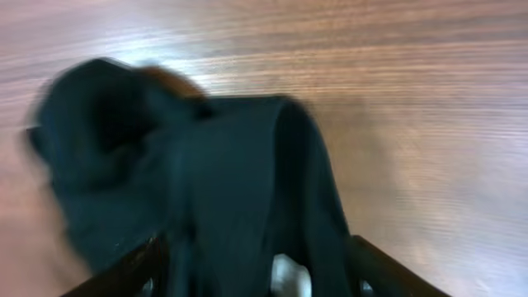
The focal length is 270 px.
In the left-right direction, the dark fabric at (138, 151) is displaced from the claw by 96mm to the left.
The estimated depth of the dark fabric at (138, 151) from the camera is 206mm.
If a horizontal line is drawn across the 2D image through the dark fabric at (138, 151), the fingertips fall below it.
